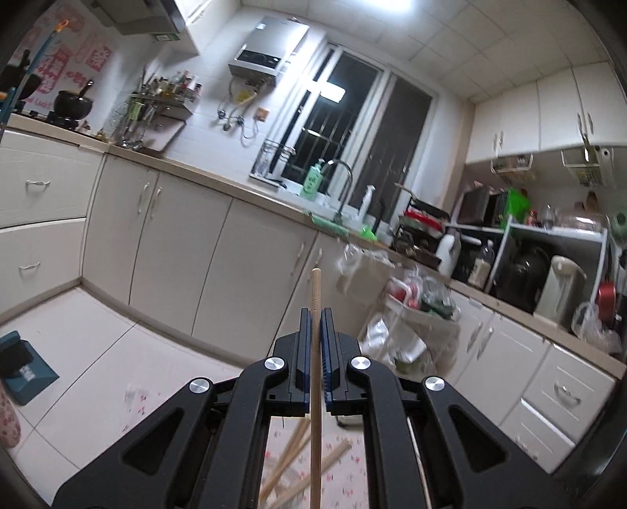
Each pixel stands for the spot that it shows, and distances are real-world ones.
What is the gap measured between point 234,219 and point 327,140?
40.17 inches

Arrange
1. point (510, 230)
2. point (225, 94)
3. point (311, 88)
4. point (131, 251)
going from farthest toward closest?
point (311, 88) → point (225, 94) → point (510, 230) → point (131, 251)

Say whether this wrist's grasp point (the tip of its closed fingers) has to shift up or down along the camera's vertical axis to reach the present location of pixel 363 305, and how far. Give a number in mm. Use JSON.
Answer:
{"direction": "down", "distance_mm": 173}

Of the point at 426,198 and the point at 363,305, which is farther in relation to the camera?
the point at 426,198

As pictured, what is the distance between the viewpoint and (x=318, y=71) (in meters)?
1.481

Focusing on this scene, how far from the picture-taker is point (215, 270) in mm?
965

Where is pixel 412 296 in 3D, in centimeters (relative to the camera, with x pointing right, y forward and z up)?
(38.1, 85.0, -15.9)

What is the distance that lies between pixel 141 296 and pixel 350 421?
1138 mm

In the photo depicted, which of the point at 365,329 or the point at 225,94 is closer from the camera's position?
the point at 365,329

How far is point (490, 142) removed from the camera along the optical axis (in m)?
1.235

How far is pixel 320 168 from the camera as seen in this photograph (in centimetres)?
152.3

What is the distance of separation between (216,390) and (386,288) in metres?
0.944

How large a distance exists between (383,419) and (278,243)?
3.082 feet

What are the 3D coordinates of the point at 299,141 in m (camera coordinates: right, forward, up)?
(-0.082, 1.553, 0.785)

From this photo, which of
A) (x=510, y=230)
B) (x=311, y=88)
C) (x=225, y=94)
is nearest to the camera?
(x=510, y=230)

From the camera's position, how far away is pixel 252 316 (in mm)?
1020

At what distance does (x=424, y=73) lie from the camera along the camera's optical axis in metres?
1.432

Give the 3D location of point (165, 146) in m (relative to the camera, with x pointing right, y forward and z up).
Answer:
(-0.949, 1.243, 0.702)

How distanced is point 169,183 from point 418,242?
127.6cm

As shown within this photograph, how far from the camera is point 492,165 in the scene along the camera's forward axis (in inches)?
47.21

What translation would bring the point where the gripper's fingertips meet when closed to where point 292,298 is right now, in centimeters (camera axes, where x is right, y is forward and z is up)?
(-8.0, 88.9, -15.1)

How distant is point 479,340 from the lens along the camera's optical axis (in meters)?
0.798

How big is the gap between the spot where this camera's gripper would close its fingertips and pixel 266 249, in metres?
0.864

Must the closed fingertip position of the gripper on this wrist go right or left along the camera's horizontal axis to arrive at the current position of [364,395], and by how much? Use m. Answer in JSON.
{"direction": "right", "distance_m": 0.018}

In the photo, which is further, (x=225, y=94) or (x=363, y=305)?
(x=225, y=94)

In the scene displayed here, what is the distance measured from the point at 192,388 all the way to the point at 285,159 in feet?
5.400

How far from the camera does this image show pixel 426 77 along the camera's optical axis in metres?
1.464
